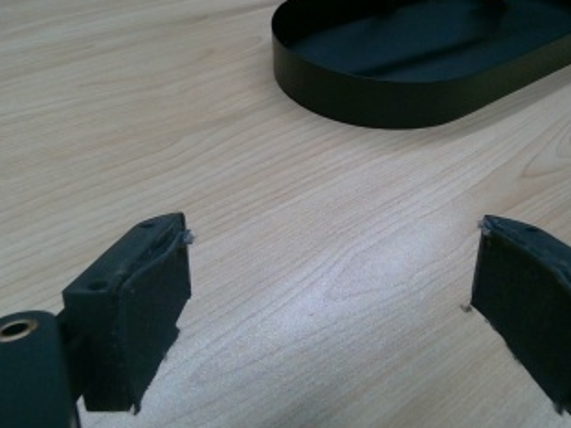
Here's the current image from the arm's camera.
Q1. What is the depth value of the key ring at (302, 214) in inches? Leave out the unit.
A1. Not found

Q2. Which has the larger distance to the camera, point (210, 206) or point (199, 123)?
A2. point (199, 123)

